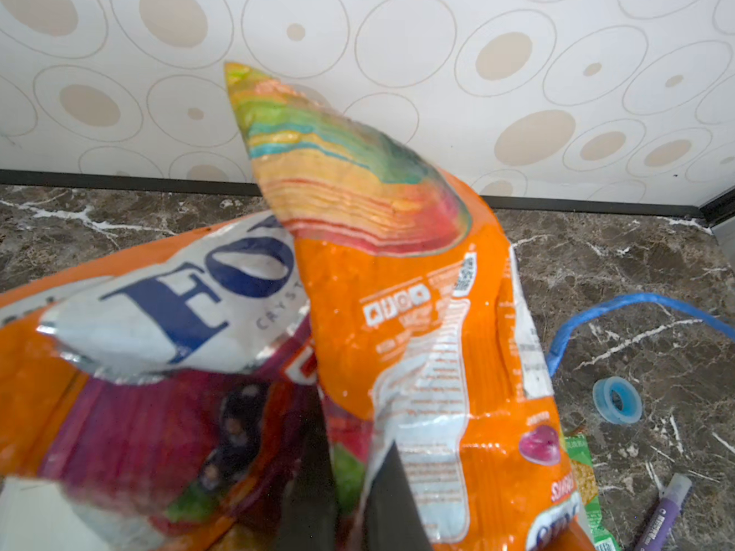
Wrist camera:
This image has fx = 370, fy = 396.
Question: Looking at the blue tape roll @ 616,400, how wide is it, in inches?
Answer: Maybe 2.1 inches.

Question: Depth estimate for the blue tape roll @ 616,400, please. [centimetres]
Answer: Approximately 45.2 centimetres.

